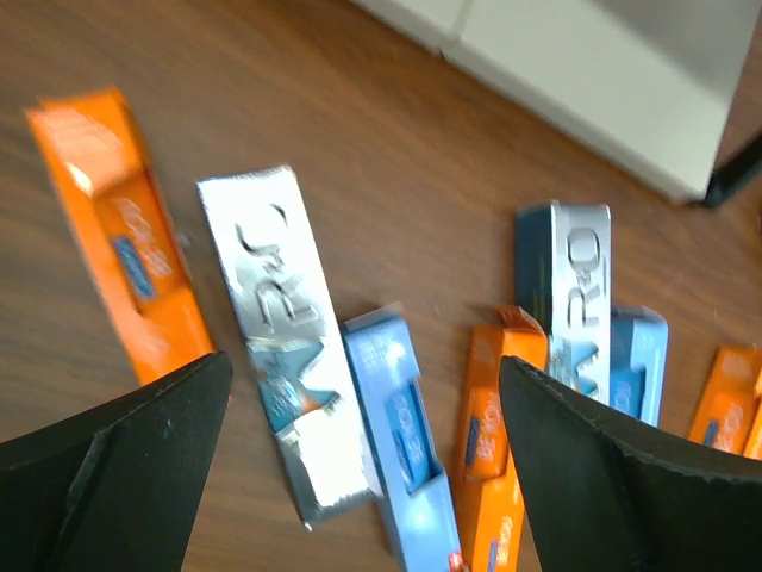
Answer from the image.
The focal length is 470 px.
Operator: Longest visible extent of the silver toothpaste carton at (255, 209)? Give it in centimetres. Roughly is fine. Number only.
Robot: 19
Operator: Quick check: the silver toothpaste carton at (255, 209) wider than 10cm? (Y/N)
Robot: N.
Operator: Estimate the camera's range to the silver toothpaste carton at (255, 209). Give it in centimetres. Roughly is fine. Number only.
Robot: 23
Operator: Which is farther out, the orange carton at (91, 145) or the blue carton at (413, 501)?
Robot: blue carton
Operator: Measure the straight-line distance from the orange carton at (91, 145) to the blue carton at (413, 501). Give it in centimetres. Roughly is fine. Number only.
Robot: 25
